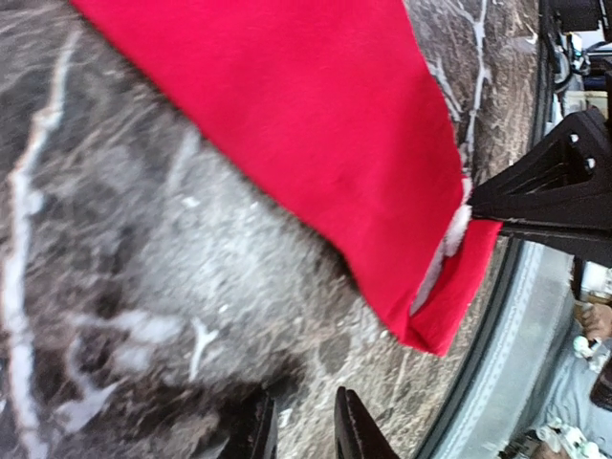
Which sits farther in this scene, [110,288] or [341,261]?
[341,261]

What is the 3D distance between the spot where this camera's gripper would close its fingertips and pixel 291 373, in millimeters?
11

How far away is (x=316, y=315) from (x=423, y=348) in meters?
0.056

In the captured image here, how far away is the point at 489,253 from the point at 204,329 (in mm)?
120

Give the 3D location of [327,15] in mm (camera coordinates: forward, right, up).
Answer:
(82, 9, 63)

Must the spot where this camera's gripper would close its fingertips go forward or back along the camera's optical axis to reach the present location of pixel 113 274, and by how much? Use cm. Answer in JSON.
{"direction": "back", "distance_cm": 2.6}

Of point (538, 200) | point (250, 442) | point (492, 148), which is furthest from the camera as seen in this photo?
point (492, 148)

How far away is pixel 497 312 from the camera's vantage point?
219mm

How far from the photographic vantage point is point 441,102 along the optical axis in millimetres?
116

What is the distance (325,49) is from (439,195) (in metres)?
0.072

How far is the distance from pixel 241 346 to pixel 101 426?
4.6 centimetres

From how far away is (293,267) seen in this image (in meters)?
0.093

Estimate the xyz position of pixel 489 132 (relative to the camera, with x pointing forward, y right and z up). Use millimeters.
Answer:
(163, 111, 57)

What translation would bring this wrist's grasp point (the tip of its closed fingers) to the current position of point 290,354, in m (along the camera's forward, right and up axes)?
(0.007, -0.005, 0.013)

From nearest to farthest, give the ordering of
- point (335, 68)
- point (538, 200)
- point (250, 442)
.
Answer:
point (250, 442) < point (335, 68) < point (538, 200)

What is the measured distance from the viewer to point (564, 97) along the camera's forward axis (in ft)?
1.025

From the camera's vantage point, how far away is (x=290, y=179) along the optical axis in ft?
0.282

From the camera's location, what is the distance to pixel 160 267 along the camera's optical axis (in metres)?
0.070

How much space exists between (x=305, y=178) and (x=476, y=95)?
12.7 cm

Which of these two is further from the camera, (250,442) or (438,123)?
(438,123)

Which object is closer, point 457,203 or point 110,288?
point 110,288

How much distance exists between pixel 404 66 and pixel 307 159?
0.055m

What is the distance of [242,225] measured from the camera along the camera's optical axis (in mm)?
81

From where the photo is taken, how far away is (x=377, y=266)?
10.9cm

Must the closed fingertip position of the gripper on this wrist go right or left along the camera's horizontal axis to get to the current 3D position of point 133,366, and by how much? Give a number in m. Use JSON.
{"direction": "left", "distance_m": 0.042}

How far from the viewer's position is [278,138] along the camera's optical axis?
8.1 cm

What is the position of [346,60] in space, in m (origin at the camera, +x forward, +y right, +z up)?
(0.089, 0.015, 0.051)
